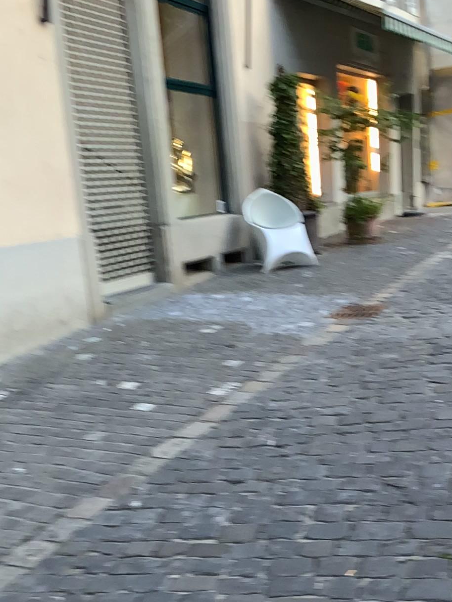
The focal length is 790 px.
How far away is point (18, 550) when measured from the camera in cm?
280

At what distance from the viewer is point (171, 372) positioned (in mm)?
4763

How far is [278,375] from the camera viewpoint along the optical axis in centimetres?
448

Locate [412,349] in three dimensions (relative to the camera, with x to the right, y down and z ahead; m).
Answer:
(1.10, 0.29, 4.60)

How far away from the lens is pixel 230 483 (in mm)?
3116

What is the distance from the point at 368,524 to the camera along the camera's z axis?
8.45ft

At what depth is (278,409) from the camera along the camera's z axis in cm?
390

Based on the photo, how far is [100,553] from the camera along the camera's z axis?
8.84 ft

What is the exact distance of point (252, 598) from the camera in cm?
225

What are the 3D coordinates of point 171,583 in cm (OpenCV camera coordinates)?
(-17, 89, 242)

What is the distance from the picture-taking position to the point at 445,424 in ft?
10.9

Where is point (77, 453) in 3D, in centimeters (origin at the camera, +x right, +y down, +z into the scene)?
(-69, 71, 364)
